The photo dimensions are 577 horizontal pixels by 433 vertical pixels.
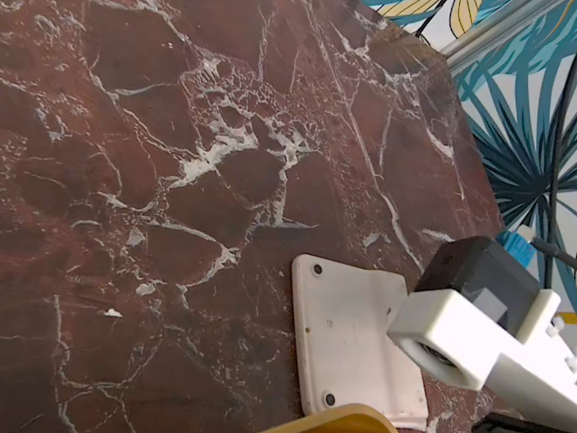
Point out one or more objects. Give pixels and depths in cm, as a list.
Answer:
- pale pink flat case [352,343]: 38.5 cm

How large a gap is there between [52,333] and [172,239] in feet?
0.323

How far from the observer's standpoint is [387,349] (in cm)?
40.0

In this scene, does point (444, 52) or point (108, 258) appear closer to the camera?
point (108, 258)

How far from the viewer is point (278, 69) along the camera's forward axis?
48.9 cm

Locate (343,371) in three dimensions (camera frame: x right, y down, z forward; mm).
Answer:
(39, 107, 369)

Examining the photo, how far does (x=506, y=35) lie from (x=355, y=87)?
42.0 centimetres

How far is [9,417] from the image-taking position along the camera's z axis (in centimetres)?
22.0

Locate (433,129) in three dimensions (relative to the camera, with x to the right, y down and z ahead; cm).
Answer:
(19.9, -11.3, 70.8)

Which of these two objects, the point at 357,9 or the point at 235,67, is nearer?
the point at 235,67

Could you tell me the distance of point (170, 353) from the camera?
0.292 m

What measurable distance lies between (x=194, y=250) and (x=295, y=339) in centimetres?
10.2

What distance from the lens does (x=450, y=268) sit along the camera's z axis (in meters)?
0.190

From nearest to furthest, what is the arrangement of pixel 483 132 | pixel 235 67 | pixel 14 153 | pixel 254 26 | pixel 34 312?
pixel 34 312
pixel 14 153
pixel 235 67
pixel 254 26
pixel 483 132

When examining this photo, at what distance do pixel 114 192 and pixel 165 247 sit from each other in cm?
4.7

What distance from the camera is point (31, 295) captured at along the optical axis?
247mm

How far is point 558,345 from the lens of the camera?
0.203 metres

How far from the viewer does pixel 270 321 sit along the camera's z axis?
359 millimetres
